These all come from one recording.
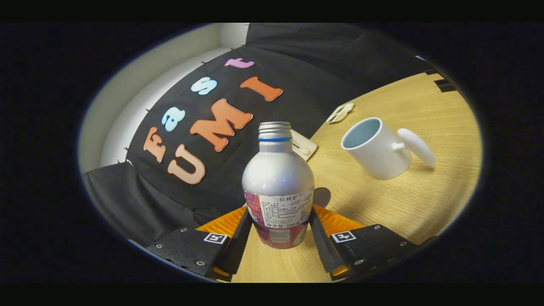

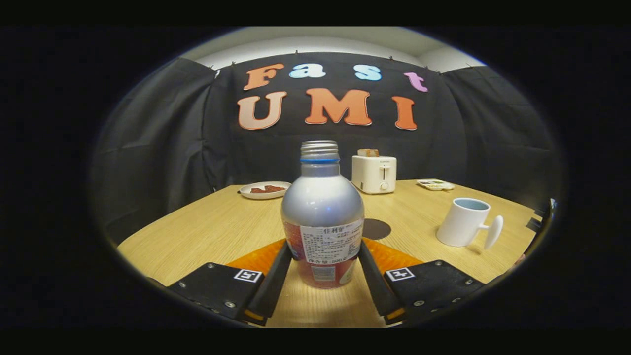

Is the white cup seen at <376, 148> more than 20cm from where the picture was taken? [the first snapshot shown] No
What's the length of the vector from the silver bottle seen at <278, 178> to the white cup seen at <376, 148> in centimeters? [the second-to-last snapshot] 10.8cm
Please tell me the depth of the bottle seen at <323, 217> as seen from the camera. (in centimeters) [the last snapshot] 9.4cm
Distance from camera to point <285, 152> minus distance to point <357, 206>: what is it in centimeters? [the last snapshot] 68.9cm
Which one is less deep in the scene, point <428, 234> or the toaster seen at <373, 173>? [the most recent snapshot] Point <428, 234>
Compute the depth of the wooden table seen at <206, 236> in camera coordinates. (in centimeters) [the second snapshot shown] 23.3cm
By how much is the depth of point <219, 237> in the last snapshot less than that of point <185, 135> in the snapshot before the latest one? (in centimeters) 47.7cm
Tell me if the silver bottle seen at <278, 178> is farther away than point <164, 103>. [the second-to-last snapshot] No
